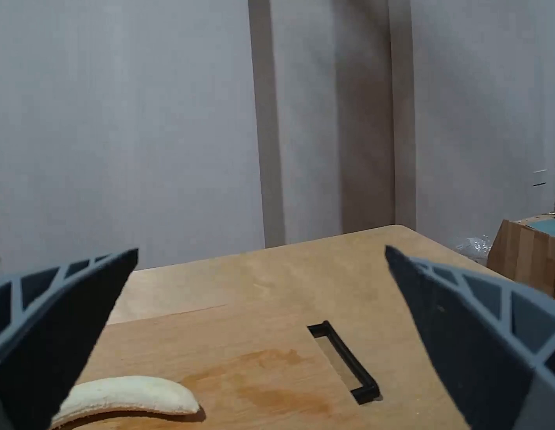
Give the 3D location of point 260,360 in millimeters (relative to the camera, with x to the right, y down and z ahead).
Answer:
(-16, 146, 394)

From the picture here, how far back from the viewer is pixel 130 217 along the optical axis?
1.689 m

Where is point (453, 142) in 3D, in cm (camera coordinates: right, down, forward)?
(89.7, -34.9, 188.5)

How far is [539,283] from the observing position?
5.253 ft

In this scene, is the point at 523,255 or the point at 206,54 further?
the point at 523,255

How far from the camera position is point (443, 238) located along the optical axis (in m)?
2.007

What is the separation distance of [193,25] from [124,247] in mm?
1020

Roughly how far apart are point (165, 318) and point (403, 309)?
29.3cm

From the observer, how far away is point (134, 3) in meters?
1.299

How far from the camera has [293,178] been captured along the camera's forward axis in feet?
6.195

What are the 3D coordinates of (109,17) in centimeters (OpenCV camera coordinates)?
(-70.3, -80.9, 142.6)

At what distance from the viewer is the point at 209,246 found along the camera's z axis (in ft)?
5.475

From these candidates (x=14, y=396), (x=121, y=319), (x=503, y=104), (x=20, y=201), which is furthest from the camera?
(x=503, y=104)

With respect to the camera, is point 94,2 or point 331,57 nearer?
point 94,2

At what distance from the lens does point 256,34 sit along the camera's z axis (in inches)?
64.84

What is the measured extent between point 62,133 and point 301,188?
3.699 feet

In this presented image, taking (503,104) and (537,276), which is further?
(503,104)

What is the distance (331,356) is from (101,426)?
0.228 metres

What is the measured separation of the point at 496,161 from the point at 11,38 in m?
2.424

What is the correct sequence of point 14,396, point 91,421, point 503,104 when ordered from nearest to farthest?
point 14,396 < point 91,421 < point 503,104

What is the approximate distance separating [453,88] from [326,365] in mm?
1820

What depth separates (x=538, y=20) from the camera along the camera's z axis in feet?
7.090

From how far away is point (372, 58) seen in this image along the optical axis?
1849 millimetres
